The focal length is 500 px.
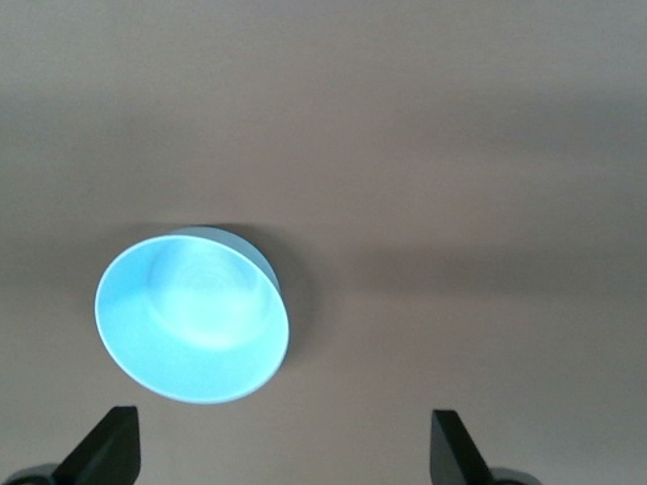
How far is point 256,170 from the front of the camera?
0.999ft

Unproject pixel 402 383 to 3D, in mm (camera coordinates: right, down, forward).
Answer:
(58, 102, 360)

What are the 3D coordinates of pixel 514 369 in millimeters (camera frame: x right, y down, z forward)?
(135, 90, 351)

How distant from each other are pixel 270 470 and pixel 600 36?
1.238 ft

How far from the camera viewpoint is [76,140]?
0.992 feet

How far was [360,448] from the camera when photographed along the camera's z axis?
386 mm

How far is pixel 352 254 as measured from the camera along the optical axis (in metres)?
0.323

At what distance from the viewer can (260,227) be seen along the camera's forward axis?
319 mm

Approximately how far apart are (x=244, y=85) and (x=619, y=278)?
0.266m

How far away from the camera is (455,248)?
0.318 meters

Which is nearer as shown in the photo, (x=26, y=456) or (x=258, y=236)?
(x=258, y=236)

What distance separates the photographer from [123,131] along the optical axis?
0.299 meters

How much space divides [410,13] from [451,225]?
12.7cm

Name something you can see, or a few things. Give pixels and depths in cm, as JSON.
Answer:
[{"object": "blue bowl", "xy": [194, 315], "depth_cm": 34.7}]

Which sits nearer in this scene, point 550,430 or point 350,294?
point 350,294

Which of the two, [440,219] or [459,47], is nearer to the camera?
[459,47]

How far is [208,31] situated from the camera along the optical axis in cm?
27.4

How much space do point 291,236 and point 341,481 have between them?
0.710ft
